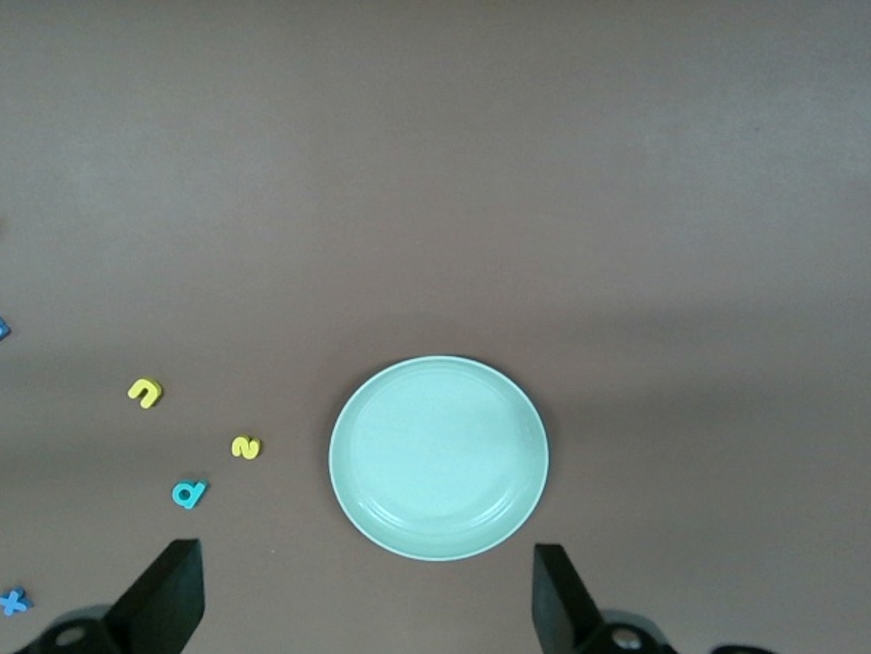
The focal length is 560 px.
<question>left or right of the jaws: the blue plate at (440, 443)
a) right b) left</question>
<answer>a</answer>
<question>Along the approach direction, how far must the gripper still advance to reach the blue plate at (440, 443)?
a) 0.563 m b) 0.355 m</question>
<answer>b</answer>
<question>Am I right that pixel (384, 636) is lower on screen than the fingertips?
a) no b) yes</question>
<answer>b</answer>
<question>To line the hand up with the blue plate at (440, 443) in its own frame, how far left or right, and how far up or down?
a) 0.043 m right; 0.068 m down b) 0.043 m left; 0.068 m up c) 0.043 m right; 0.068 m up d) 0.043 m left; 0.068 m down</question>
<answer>a</answer>
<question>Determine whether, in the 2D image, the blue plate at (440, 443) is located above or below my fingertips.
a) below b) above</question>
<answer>b</answer>
